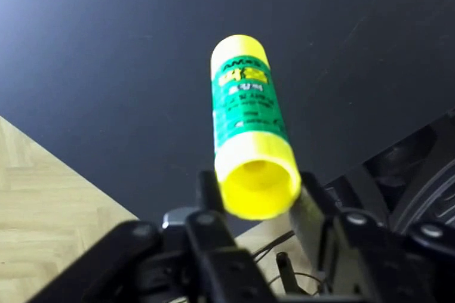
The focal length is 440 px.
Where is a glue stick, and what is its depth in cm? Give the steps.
Location: (248, 110)
Opposite edges: (213, 137), (282, 118)
Span in pixels = √((282 - 213)² + (137 - 118)²) = 72 px
Actual span ≈ 2.7 cm
Depth = focal length · actual span / span in pixels = 440 · 2.7 / 72 = 16.5 cm
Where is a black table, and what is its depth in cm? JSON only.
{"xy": [81, 78], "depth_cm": 40.3}
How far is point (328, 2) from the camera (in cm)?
37.2
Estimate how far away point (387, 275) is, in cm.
9.5
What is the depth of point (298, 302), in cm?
9.6
